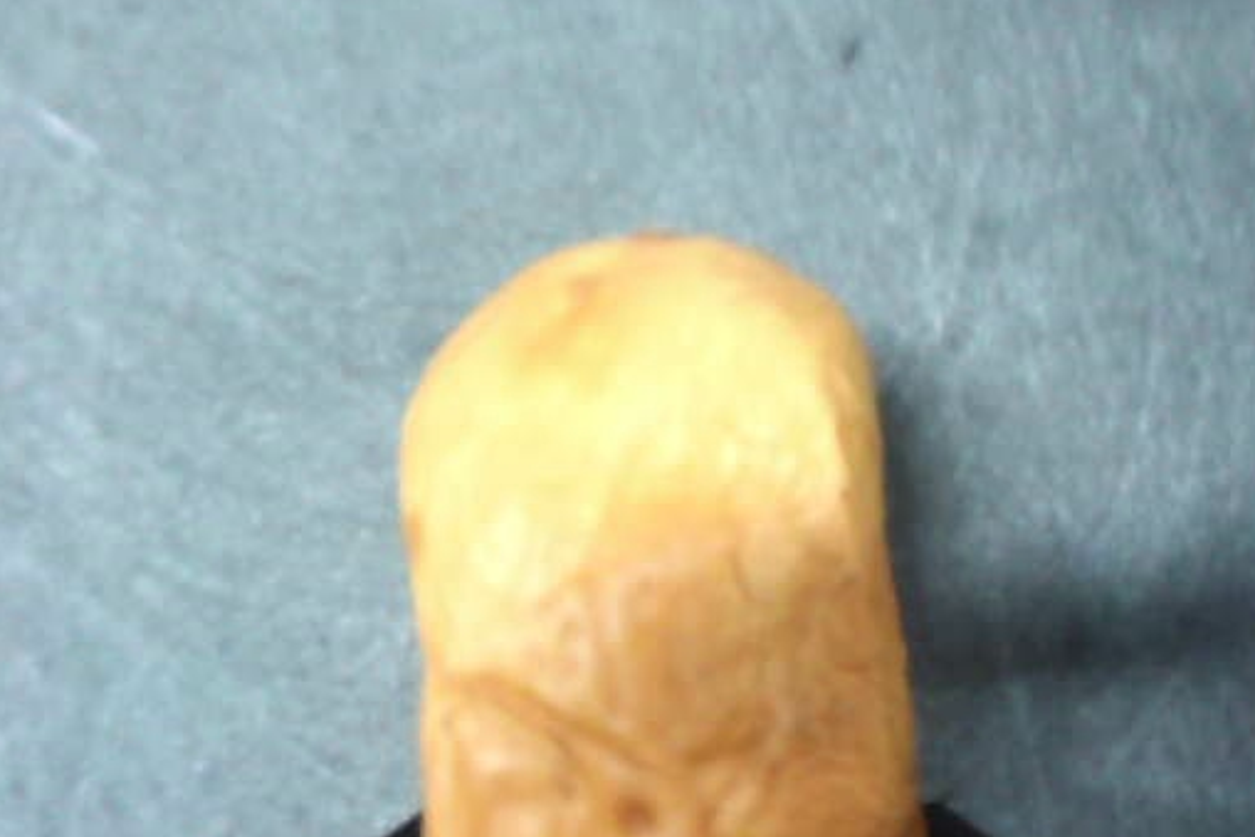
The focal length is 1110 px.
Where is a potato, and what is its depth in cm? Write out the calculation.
Pixel: (658, 660)
Opposite edges: (424, 699), (905, 651)
Span in pixels = sqrt((905 - 424)^2 + (699 - 651)^2) = 483 px
True span ≈ 4.4 cm
Distance from the camera = focal length * true span / span in pixels = 1110 * 4.4 / 483 = 10.1 cm
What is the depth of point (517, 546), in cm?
9.5
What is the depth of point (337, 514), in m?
0.145
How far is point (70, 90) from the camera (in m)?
0.144
